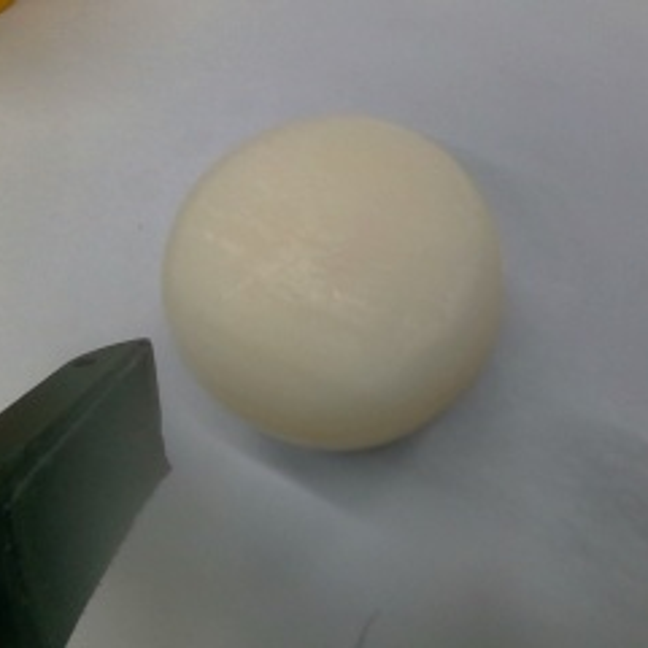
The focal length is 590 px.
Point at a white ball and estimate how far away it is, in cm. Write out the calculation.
Pixel: (336, 284)
Endpoints: (218, 399), (455, 162)
Size in the image = √((455 − 218)² + (399 − 162)²) = 335 px
Real size ≈ 6.4 cm
Depth = focal length × real size / size in the image = 590 × 6.4 / 335 = 11.3 cm
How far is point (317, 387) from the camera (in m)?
0.103
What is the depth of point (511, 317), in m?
0.140
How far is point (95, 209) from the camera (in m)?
0.159
